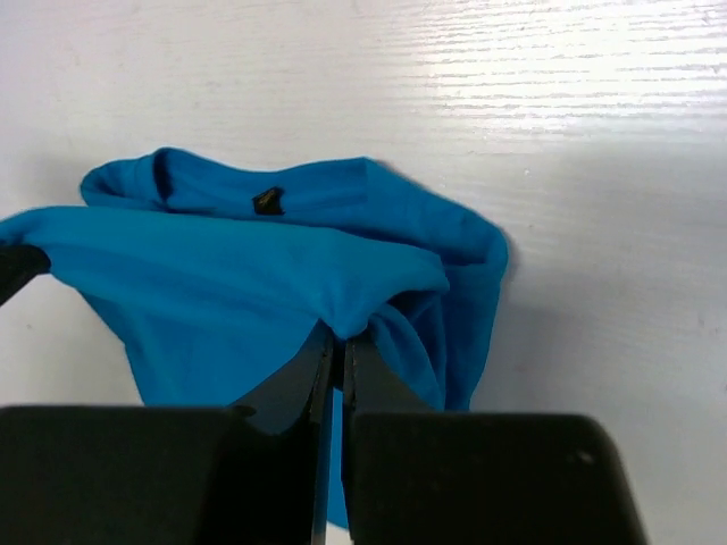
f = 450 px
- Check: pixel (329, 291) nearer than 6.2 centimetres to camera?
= No.
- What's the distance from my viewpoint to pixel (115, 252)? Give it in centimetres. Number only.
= 19.8
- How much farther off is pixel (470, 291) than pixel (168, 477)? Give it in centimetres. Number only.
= 16.7
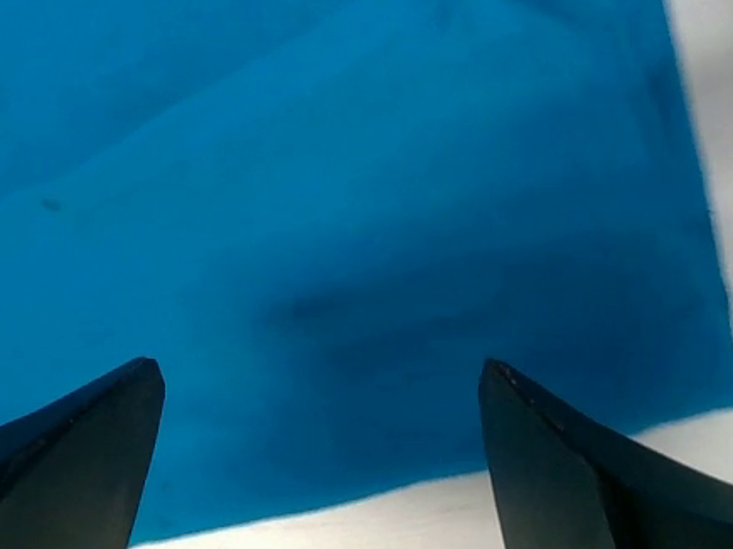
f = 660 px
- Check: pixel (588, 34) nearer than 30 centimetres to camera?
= Yes.
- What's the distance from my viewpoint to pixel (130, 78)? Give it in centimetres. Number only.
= 19.1
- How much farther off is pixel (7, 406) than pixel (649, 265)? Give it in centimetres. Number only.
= 5.1
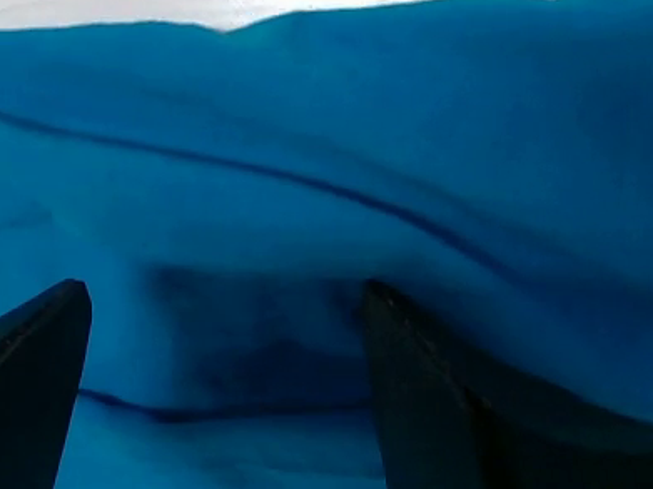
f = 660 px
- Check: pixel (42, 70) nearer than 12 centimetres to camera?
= No.
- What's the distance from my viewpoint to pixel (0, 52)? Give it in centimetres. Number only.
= 15.6
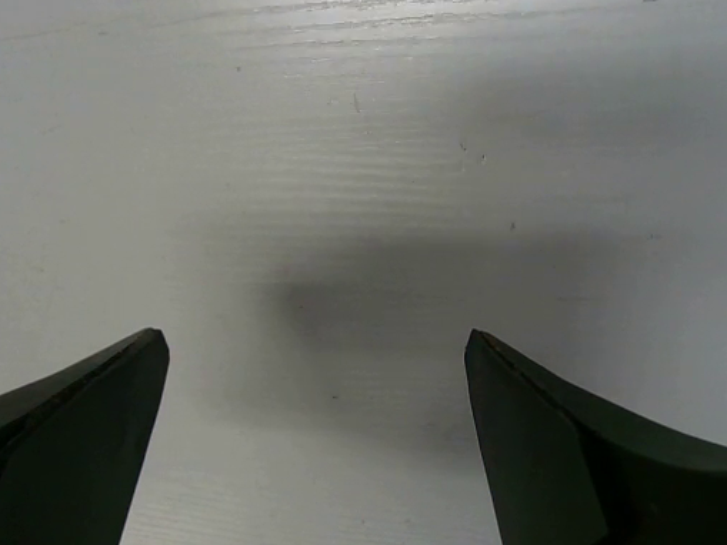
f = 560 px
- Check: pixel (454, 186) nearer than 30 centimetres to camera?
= Yes.
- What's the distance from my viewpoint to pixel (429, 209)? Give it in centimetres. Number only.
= 17.7
